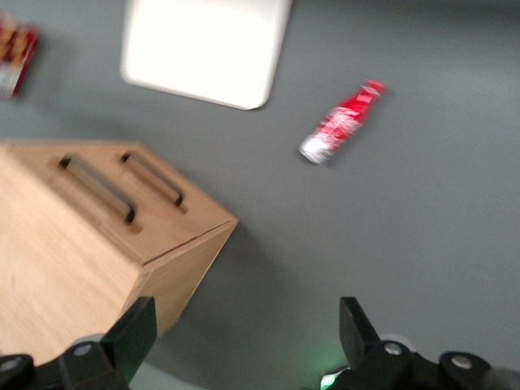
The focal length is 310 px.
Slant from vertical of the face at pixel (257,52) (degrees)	90°
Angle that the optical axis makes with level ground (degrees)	68°
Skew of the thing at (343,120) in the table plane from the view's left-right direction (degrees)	49°
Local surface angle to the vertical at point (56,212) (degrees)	87°
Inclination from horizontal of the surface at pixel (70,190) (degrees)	89°
